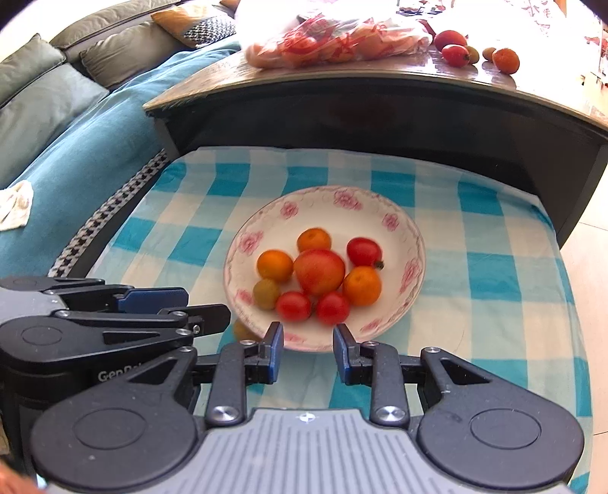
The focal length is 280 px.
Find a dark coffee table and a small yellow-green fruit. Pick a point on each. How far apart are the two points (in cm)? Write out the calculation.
Dark coffee table: at (379, 110), depth ≈ 27.4 cm
Small yellow-green fruit: at (267, 293), depth ≈ 23.8 cm
Difference in the image plane ≈ 22.8 cm
Depth difference = 27.4 − 23.8 = 3.6 cm
Straight-line distance = √(difference in the image plane² + depth difference²) = √(22.8² + 3.6²) = 23.1 cm
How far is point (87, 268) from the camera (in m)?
0.310
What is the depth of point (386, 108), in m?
0.270
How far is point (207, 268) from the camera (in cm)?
30.4
